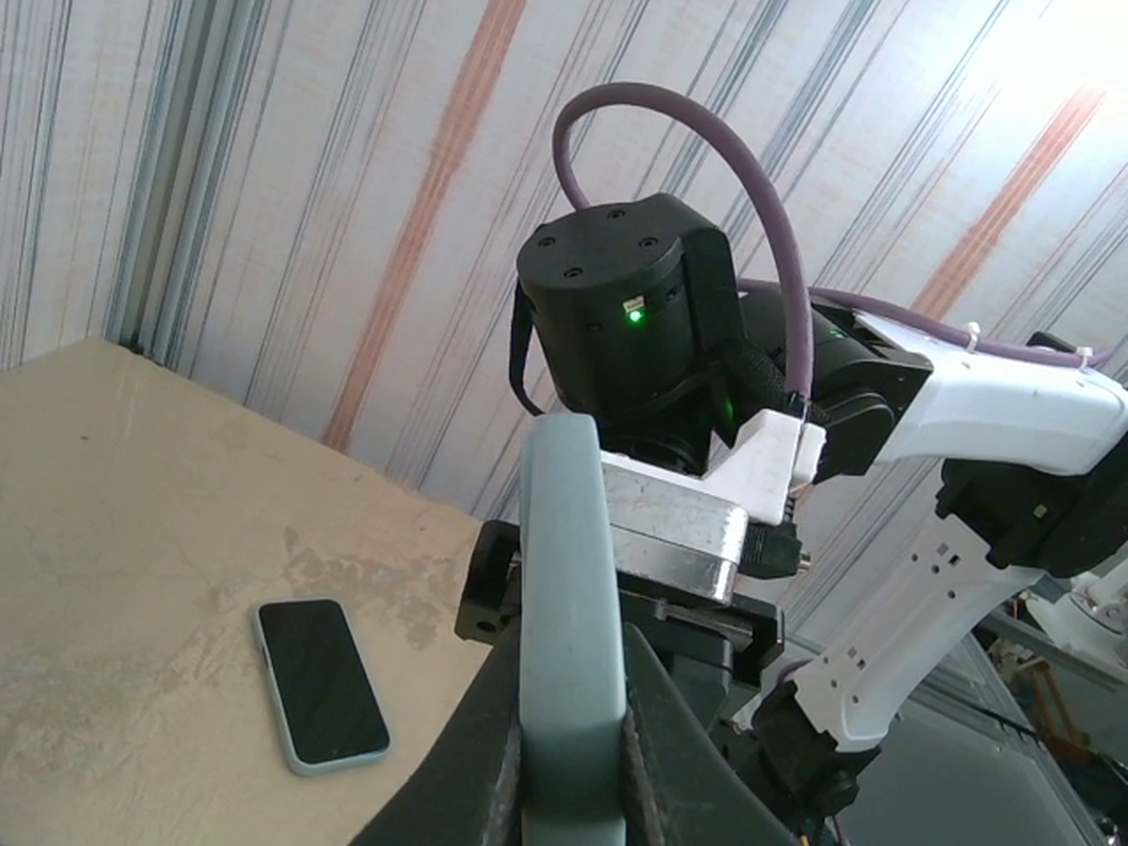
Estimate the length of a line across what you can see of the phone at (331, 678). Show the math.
Physical span ≈ 7.3 cm
Edge pixels: (270, 694), (366, 670)
Span in pixels = √((366 − 270)² + (694 − 670)²) = 99 px
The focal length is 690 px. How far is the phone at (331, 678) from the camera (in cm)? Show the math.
Distance = focal length × physical span ÷ span in pixels = 690 × 7.3 ÷ 99 = 50.9 cm
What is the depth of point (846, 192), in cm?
68.8
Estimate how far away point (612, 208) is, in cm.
25.2
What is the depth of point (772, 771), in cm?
57.7
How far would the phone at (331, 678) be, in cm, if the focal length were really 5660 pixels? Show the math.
Distance = focal length × physical span ÷ span in pixels = 5660 × 7.3 ÷ 99 = 417.4 cm
